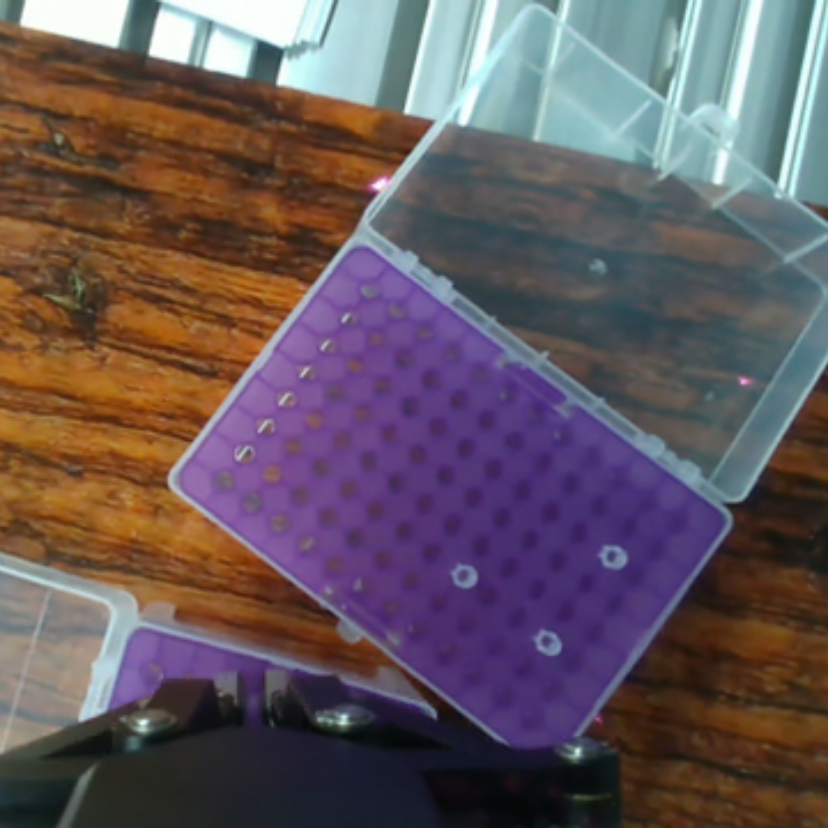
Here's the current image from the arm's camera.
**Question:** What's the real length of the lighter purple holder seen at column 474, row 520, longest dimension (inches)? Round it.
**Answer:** 5 inches

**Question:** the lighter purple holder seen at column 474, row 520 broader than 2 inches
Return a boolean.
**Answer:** true

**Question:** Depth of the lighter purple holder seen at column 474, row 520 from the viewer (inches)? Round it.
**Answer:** 10 inches

